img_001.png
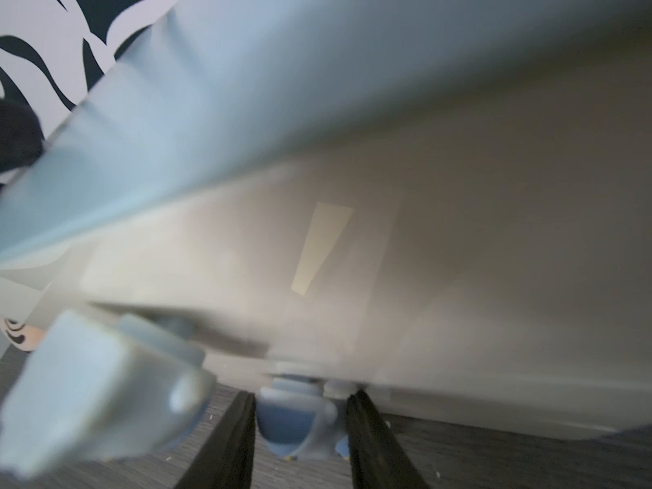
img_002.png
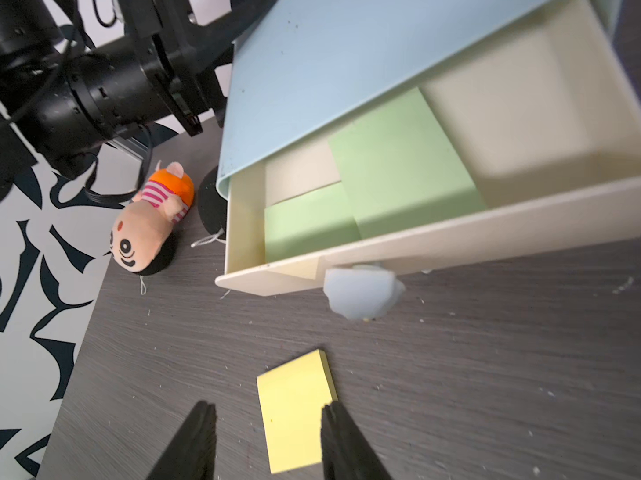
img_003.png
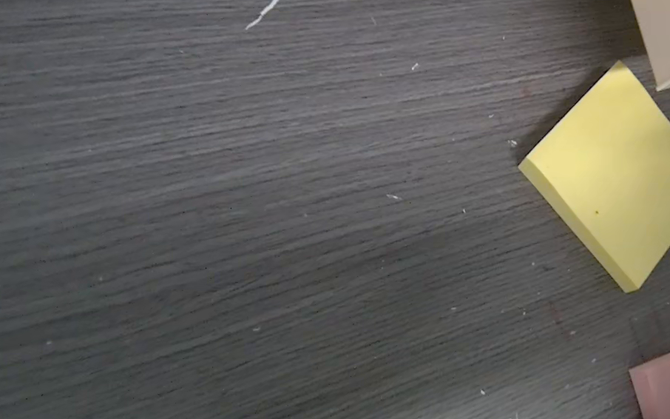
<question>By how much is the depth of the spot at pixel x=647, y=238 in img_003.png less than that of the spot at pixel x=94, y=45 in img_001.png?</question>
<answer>17.2 centimeters.</answer>
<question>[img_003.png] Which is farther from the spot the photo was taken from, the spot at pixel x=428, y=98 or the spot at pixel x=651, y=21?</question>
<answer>The spot at pixel x=428, y=98.</answer>
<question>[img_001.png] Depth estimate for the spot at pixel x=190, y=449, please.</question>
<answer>19.2 centimeters.</answer>
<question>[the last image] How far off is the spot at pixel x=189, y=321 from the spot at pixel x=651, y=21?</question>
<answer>19.8 centimeters.</answer>
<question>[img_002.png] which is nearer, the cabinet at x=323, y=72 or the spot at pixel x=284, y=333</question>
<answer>The cabinet at x=323, y=72.</answer>
